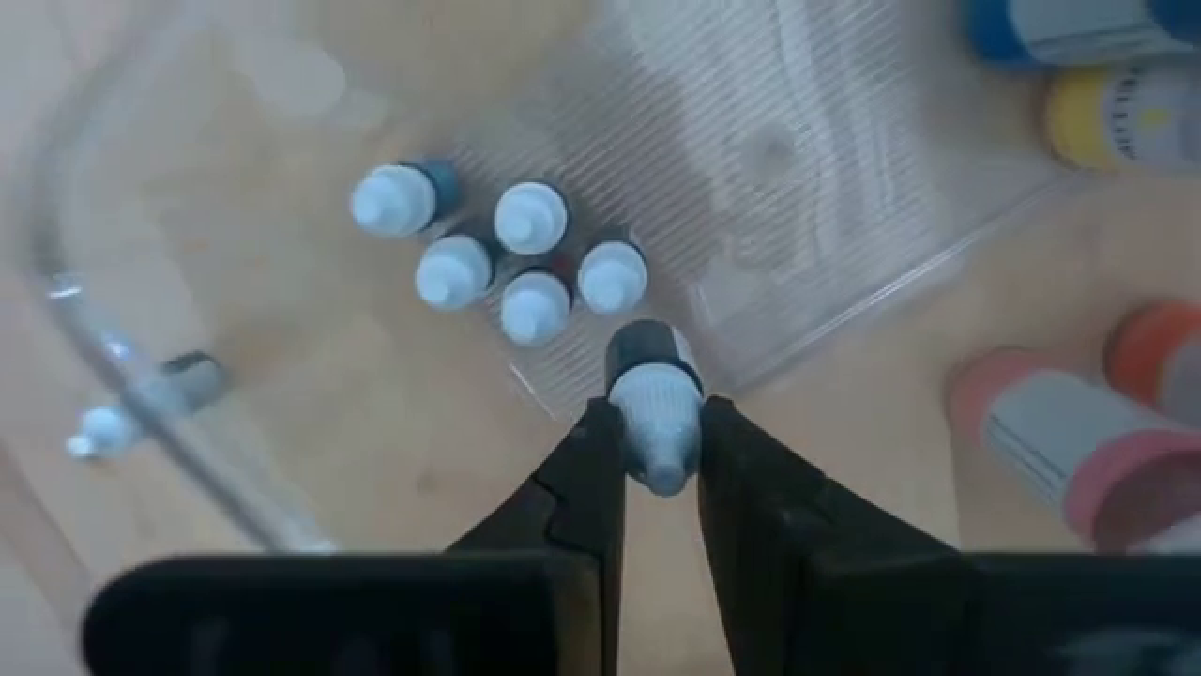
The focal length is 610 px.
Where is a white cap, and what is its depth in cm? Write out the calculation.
Location: (532, 207)
Edges: (496, 218), (567, 218)
Size in the image = 567 − 496 = 71 px
Actual size ≈ 1.7 cm
Distance = focal length × actual size / size in the image = 610 × 1.7 / 71 = 14.6 cm
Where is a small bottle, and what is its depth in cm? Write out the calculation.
Location: (406, 194)
Edges: (402, 163), (409, 232)
Size in the image = √((409 − 402)² + (232 − 163)²) = 69 px
Actual size ≈ 1.7 cm
Distance = focal length × actual size / size in the image = 610 × 1.7 / 69 = 15.0 cm
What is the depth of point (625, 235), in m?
0.184
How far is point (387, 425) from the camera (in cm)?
20.7
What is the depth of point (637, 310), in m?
0.192
